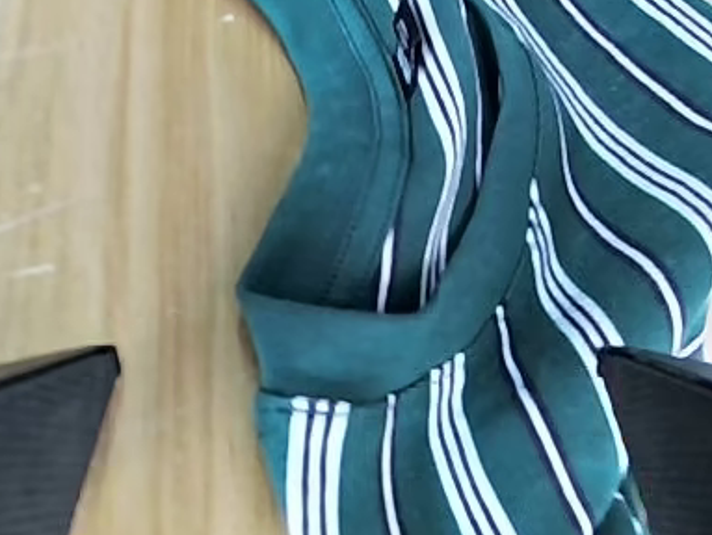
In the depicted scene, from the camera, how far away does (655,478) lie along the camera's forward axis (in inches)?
3.29

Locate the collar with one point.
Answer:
(400, 324)

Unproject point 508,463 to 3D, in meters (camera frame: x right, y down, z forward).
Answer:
(0.035, 0.045, 0.131)

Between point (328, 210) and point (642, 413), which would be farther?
point (328, 210)

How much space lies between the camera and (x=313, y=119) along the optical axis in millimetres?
160

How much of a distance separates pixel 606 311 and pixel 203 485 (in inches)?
4.60

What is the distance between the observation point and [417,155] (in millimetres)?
164

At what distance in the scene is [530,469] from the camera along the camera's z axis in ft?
0.430

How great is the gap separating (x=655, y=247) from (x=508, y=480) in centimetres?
8.4

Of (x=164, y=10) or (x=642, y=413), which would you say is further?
(x=164, y=10)

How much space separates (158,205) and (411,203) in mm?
66

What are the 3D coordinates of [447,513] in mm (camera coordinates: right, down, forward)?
(20, 53, 120)

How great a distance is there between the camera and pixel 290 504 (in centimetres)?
11.2

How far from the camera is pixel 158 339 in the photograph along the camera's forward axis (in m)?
0.116

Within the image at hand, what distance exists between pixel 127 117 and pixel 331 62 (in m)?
0.062

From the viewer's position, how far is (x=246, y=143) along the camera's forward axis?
0.151m

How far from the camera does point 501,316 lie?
152 mm

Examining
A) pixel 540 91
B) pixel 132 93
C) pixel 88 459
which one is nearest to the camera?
pixel 88 459
